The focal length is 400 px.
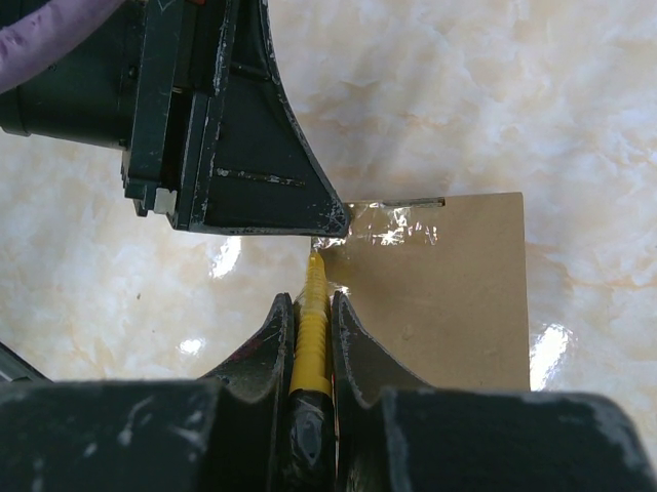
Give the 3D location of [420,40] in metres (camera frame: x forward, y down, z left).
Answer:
(0.260, -0.136, -0.060)

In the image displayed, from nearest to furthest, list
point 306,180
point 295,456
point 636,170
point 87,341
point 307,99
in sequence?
point 295,456
point 306,180
point 636,170
point 307,99
point 87,341

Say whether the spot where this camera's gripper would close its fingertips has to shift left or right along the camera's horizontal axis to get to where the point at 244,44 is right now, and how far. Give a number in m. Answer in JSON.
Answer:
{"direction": "left", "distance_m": 0.026}

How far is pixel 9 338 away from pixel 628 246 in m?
0.457

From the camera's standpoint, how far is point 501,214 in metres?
0.190

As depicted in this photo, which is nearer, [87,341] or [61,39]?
[61,39]

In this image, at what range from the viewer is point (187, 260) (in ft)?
0.967

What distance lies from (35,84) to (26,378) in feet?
0.977

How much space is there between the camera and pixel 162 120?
0.435 feet

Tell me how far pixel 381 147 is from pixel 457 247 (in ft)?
0.330

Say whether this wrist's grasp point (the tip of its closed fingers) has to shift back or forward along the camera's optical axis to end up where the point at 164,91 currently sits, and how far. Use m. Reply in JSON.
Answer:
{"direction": "back", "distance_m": 0.019}

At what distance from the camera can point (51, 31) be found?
0.298ft

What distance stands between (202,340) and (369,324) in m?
0.143

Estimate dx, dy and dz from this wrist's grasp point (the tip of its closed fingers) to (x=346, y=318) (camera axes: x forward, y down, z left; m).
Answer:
(-0.032, 0.000, -0.009)

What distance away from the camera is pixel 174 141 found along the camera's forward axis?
15.6cm

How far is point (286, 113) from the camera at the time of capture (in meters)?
0.160

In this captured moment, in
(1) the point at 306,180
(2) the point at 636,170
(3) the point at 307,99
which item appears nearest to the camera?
(1) the point at 306,180

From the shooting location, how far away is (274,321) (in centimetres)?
11.5

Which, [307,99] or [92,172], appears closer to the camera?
[307,99]

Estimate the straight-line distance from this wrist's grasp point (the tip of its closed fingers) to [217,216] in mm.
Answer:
53

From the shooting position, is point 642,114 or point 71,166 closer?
point 642,114

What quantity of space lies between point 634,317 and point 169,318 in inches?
11.78

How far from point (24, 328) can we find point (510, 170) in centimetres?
39.0

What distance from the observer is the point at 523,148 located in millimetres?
242

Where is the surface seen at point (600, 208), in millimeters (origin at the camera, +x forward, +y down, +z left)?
(231, -24, -157)

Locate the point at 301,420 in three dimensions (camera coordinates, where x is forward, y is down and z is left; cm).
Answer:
(8.4, 3.6, 0.6)

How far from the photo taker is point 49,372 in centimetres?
32.1
